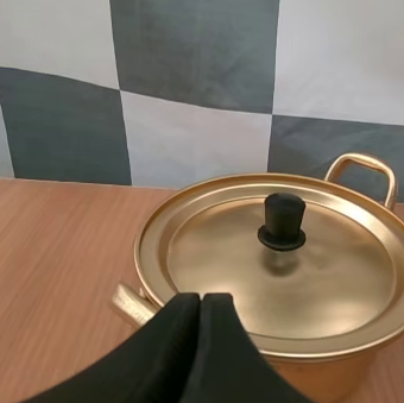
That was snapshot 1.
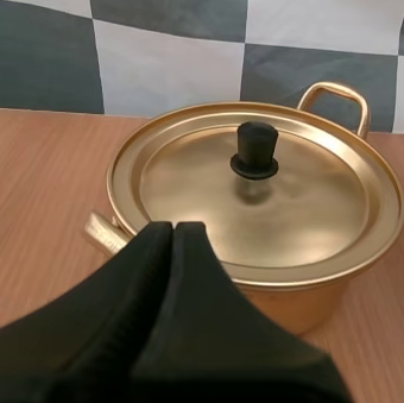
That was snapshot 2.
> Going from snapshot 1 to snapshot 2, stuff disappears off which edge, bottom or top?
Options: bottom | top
top
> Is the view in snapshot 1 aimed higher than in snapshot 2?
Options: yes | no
yes
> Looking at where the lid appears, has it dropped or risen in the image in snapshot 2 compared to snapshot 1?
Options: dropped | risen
risen
